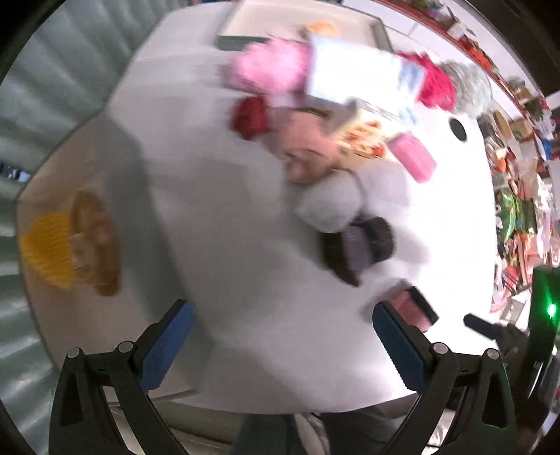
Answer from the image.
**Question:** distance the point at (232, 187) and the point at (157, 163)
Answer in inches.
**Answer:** I'd say 4.3 in.

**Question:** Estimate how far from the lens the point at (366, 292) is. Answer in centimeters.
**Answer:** Around 24.8 cm.

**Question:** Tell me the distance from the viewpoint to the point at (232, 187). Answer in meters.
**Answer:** It's about 0.237 m away.

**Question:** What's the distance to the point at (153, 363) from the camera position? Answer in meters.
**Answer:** Looks like 0.062 m.

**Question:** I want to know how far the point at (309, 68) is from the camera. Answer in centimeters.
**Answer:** 18.0 cm, roughly.

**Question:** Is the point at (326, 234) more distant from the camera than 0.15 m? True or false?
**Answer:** true

